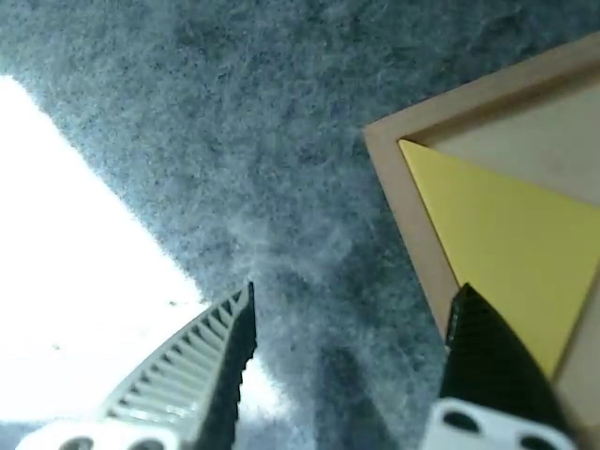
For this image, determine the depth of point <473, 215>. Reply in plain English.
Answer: Depth: 13.7 centimetres.
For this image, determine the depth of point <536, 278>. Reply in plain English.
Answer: Depth: 12.9 centimetres.
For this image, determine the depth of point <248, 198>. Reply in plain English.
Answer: Depth: 16.5 centimetres.
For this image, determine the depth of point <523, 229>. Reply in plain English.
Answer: Depth: 13.3 centimetres.
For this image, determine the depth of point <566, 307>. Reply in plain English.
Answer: Depth: 12.6 centimetres.
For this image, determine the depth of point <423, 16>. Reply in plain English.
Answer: Depth: 16.4 centimetres.
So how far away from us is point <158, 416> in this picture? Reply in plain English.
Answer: Looks like 7.9 centimetres.
